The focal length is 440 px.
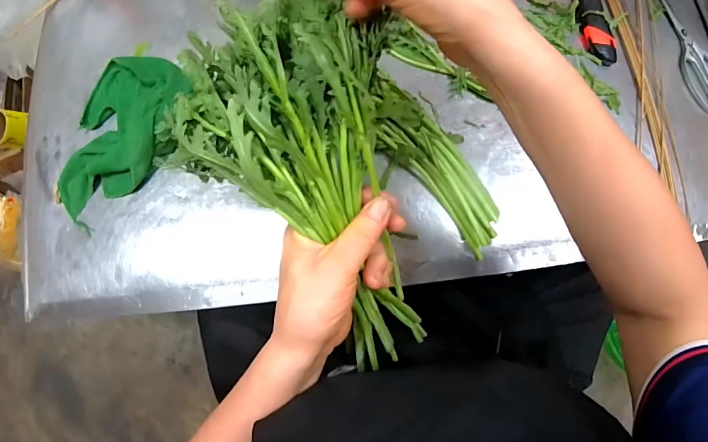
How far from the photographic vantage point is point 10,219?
654 millimetres

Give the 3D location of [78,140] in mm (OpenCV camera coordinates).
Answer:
(-332, -106, 451)

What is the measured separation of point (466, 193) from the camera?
1.351 feet

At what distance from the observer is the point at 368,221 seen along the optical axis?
27.4 cm

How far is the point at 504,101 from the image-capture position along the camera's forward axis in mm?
213

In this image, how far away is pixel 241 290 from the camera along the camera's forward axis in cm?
42.2

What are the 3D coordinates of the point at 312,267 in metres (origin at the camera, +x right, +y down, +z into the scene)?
(-0.025, 0.028, 0.265)

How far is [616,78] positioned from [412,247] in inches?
14.04

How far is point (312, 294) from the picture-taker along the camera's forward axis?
261 mm

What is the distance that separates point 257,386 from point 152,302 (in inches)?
8.24

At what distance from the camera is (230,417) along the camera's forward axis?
0.285 m

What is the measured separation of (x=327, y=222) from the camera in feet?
0.897

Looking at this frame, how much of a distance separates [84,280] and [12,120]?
0.599 m

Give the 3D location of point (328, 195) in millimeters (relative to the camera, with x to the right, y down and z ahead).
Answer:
(-16, -15, 267)

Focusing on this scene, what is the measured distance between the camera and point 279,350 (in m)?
0.267
